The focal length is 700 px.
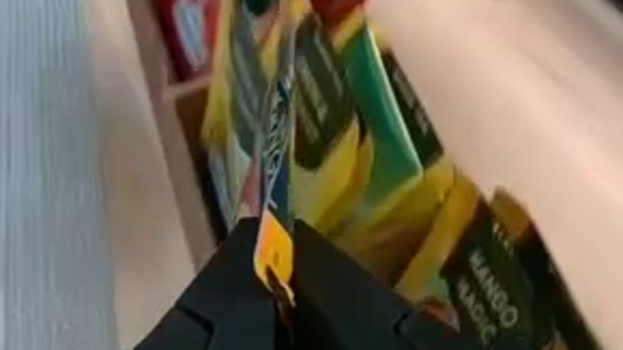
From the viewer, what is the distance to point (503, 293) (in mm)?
161

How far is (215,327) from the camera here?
7.0 centimetres

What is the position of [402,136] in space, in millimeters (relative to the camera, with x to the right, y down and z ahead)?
(24, -11, 193)

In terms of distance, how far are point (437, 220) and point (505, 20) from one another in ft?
0.429

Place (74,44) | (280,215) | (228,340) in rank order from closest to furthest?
1. (228,340)
2. (280,215)
3. (74,44)

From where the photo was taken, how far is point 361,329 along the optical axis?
2.81 inches

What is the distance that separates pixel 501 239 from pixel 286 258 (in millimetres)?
88

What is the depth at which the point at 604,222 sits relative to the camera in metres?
0.236

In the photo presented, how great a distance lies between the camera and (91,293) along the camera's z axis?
253 mm

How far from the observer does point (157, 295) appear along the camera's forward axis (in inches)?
9.78

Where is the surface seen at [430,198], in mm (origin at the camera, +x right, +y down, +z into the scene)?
(30, 6, 189)

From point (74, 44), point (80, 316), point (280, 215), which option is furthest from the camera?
point (74, 44)

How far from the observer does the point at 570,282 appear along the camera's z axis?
0.228 meters

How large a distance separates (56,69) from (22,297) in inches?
4.55

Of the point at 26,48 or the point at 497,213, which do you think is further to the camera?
the point at 26,48

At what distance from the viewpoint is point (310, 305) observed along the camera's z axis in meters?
0.080

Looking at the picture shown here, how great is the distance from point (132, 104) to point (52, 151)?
4.0 centimetres

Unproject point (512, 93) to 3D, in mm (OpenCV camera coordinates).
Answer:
(73, -31, 268)

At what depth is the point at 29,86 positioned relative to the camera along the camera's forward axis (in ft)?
1.035

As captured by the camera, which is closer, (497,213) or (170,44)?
(497,213)

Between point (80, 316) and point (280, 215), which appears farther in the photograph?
point (80, 316)

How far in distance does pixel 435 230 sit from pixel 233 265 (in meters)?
0.109

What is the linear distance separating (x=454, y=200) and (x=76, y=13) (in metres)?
0.235
